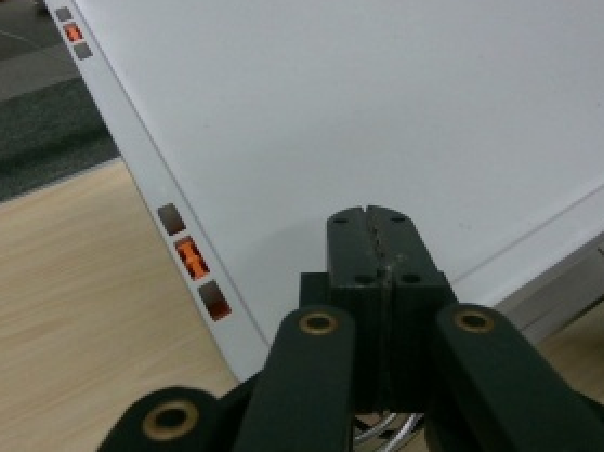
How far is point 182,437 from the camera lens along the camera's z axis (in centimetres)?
5.5

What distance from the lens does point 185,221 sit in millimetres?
106

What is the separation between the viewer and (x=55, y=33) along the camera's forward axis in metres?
1.509

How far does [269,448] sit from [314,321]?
0.024m

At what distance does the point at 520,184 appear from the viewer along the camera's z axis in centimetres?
10.7

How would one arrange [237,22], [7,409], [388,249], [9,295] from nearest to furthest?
[388,249] < [237,22] < [7,409] < [9,295]

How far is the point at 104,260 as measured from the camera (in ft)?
1.043

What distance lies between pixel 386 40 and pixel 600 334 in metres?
0.224

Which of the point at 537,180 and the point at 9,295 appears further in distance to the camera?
the point at 9,295

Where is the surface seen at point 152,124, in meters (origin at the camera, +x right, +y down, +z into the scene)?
(-0.042, -0.029, 0.134)

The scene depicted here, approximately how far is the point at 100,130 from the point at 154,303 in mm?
1100

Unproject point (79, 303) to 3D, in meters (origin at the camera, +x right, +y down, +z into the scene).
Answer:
(-0.139, 0.048, 0.302)

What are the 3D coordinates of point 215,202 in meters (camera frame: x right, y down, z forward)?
(-0.020, -0.006, 0.111)

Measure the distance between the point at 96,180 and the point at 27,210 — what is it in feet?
0.166

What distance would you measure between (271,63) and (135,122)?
0.157ft

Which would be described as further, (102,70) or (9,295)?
(9,295)

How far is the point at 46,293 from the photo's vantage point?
308 mm

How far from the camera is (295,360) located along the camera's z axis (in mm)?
62

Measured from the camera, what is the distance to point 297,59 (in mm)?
153

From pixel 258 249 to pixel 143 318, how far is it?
21.7 cm

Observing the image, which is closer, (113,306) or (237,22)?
(237,22)

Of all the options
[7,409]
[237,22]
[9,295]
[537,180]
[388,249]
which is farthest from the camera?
[9,295]

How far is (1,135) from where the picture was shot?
126.9cm
